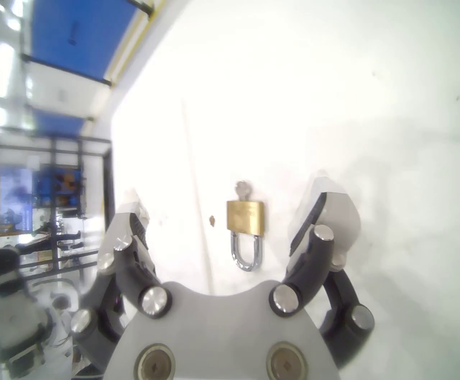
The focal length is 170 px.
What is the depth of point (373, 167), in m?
0.117
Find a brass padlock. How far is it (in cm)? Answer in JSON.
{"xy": [245, 214], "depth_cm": 18.0}
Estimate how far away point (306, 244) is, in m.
0.078
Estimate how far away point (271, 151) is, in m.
0.170
